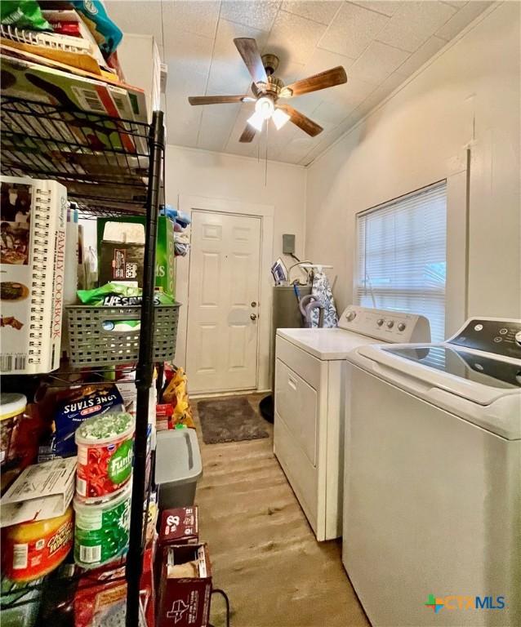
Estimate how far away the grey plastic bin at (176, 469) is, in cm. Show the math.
Edges: (175, 429), (181, 507)
Actual size ≈ 31.4 cm
Size in pixels = √((181 − 175)² + (507 − 429)²) = 78 px
Focal length ≈ 270 px
Depth = focal length × actual size / size in pixels = 270 × 31.4 / 78 = 108.7 cm
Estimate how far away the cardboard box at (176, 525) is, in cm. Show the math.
Edges: (159, 525), (198, 525)
Actual size ≈ 14.8 cm
Size in pixels = 198 − 159 = 39 px
Depth = focal length × actual size / size in pixels = 270 × 14.8 / 39 = 102.5 cm
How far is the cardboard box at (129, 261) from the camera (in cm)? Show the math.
Edges: (140, 215), (140, 288)
Actual size ≈ 20.1 cm
Size in pixels = 288 − 215 = 73 px
Depth = focal length × actual size / size in pixels = 270 × 20.1 / 73 = 74.3 cm
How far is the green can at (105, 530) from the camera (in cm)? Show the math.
Edges: (129, 482), (79, 566)
Actual size ≈ 19.7 cm
Size in pixels = √((129 − 79)² + (566 − 482)²) = 98 px
Depth = focal length × actual size / size in pixels = 270 × 19.7 / 98 = 54.3 cm
